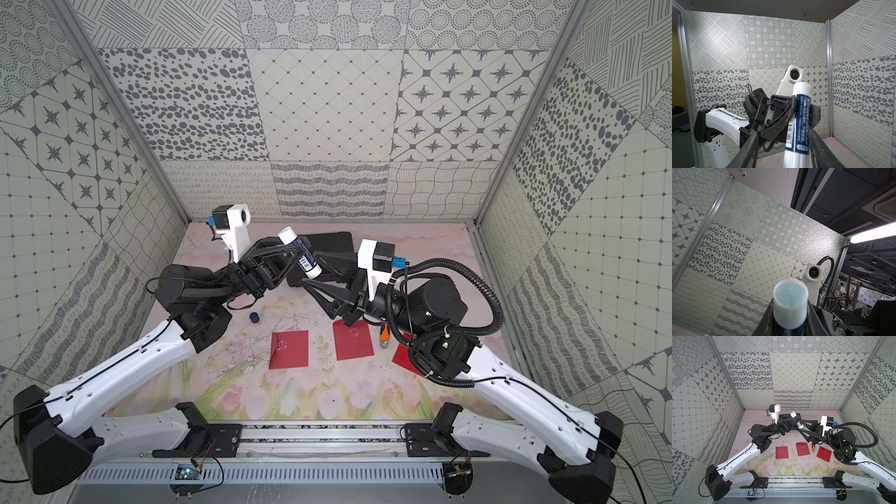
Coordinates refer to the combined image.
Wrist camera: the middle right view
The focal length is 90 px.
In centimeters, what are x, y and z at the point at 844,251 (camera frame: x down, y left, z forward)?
(-0.8, -50.1, 74.9)

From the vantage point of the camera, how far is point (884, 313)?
71.6 centimetres

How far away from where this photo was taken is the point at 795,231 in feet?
2.464

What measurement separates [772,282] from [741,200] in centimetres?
63.3

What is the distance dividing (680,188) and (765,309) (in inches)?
32.00

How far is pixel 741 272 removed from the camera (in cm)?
70.0

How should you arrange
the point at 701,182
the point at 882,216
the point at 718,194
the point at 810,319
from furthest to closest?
1. the point at 882,216
2. the point at 718,194
3. the point at 701,182
4. the point at 810,319

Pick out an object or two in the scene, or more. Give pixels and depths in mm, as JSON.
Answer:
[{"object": "pale blue glue", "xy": [790, 297], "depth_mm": 68}]

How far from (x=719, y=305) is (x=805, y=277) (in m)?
0.739

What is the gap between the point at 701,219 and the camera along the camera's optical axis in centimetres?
68.2

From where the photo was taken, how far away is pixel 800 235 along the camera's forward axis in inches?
29.59

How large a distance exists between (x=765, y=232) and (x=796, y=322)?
710mm

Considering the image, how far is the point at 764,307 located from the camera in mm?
690

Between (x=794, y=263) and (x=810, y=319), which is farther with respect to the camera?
(x=794, y=263)

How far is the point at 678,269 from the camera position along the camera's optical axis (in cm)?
65.6

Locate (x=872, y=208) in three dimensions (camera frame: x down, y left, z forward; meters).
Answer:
(-0.840, -1.815, 1.791)

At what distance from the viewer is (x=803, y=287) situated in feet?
0.229

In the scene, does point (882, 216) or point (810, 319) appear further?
point (882, 216)
